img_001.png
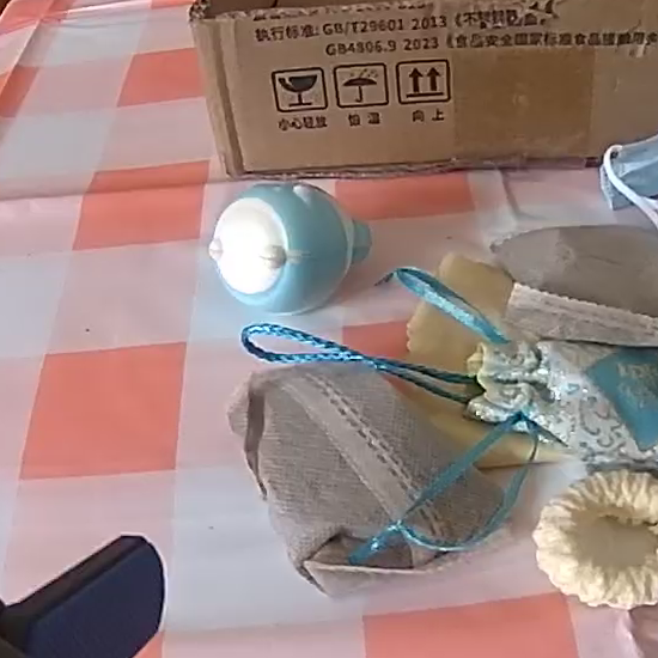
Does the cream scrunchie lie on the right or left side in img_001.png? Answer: Right.
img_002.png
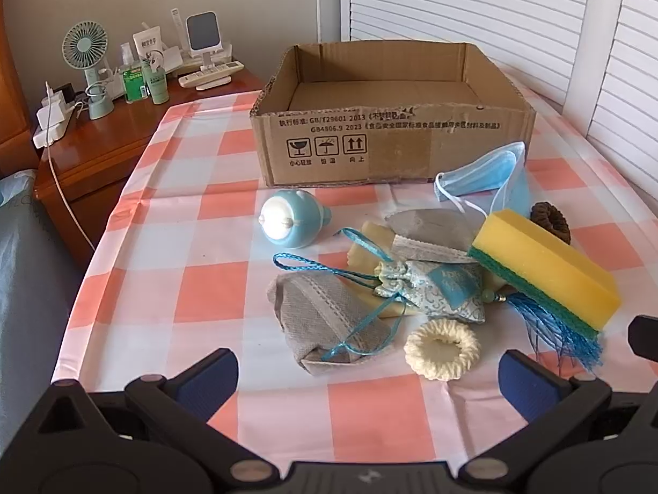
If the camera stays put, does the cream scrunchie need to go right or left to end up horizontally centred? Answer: Left.
